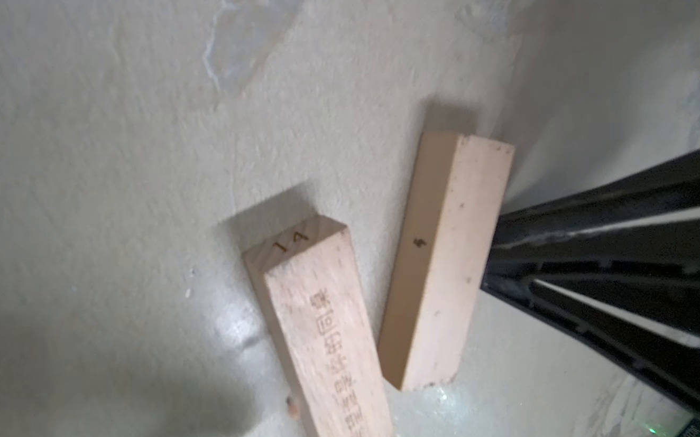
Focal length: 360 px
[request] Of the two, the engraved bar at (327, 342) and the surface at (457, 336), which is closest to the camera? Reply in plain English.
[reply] Of the engraved bar at (327, 342) and the surface at (457, 336), nearest the camera position is the engraved bar at (327, 342).
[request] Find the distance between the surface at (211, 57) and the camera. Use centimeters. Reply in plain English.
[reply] Relative to the camera, the surface at (211, 57) sits at a depth of 7.6 cm.
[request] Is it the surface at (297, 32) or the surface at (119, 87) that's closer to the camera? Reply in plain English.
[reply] Weighing the surface at (297, 32) against the surface at (119, 87) for camera distance, the nearer is the surface at (119, 87).
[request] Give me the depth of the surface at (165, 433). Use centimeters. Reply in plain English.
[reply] The surface at (165, 433) appears at a camera distance of 8.5 cm.
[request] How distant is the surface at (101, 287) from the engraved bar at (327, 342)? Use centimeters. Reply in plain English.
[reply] Straight-line distance, the engraved bar at (327, 342) to the surface at (101, 287): 5.6 cm.
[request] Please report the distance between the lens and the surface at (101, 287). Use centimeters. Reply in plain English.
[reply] In camera coordinates, the surface at (101, 287) has a depth of 7.0 cm.
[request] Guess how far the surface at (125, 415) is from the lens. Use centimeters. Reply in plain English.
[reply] The distance between the lens and the surface at (125, 415) is 7.8 cm.
